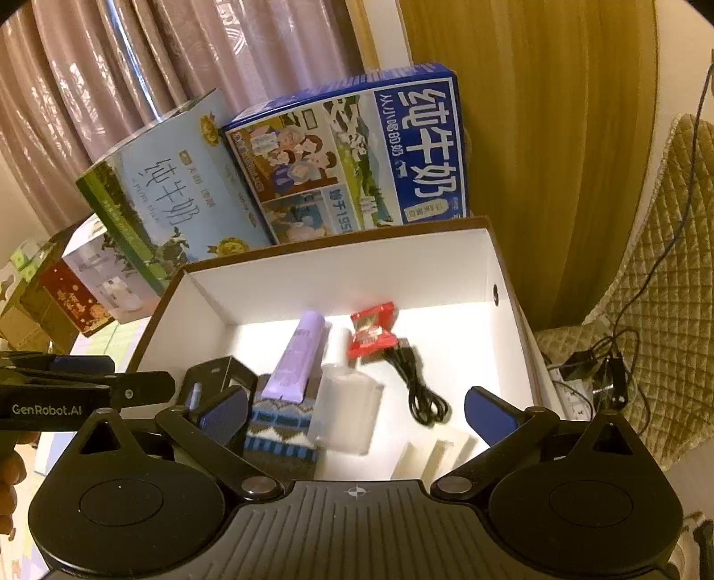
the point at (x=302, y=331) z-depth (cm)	35.8
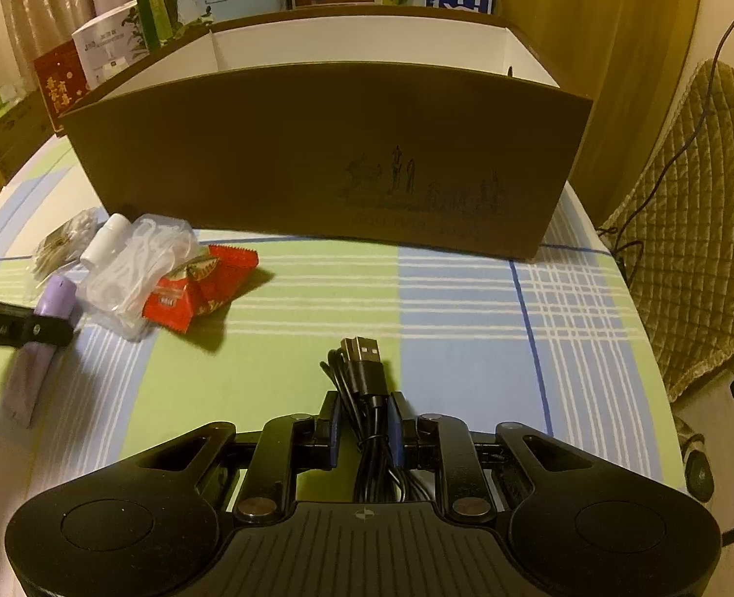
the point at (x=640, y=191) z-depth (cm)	57.7
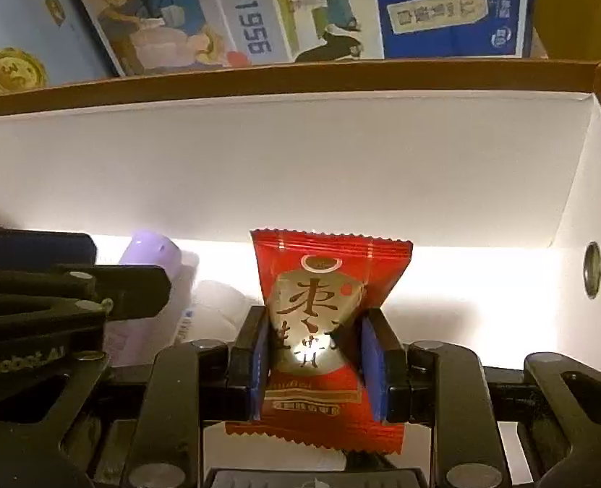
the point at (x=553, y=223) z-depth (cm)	22.3
